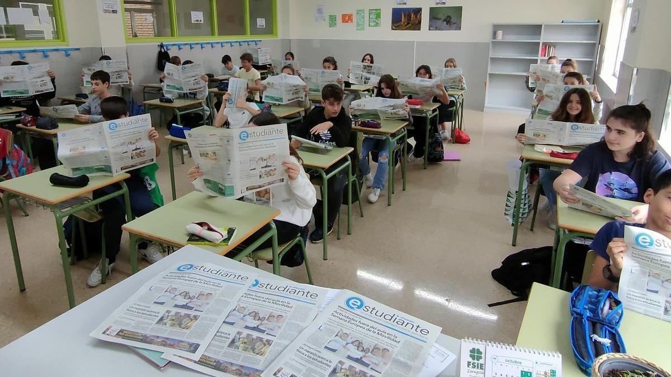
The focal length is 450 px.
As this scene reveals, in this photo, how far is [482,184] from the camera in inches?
183

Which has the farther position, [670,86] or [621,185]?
[670,86]

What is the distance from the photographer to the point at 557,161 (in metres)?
3.00

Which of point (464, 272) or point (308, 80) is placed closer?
point (464, 272)

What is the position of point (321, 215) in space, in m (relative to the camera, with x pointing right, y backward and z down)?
(-0.10, -3.39, 0.21)

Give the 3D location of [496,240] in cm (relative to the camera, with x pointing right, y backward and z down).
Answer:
(122, -339, 39)

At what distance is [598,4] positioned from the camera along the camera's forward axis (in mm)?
7602

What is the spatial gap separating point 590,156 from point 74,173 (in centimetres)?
282

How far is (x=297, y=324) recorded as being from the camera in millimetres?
1013

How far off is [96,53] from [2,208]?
121 inches

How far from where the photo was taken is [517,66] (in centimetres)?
856

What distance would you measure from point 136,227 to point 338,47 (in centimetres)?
874

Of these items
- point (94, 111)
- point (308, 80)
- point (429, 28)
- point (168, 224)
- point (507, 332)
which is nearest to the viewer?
point (168, 224)

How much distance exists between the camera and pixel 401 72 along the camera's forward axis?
945 cm

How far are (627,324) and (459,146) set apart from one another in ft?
16.7

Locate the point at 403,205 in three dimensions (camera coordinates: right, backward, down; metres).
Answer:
(0.62, -4.07, 0.16)

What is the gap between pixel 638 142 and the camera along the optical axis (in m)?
2.35

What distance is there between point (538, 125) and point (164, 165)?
3.91 metres

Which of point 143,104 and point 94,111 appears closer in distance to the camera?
point 94,111

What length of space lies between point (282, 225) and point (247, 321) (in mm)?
1313

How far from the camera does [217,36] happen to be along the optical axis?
8.33 m

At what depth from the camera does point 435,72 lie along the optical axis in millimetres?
6262

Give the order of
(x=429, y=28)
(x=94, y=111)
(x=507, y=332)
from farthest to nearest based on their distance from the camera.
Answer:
(x=429, y=28), (x=94, y=111), (x=507, y=332)
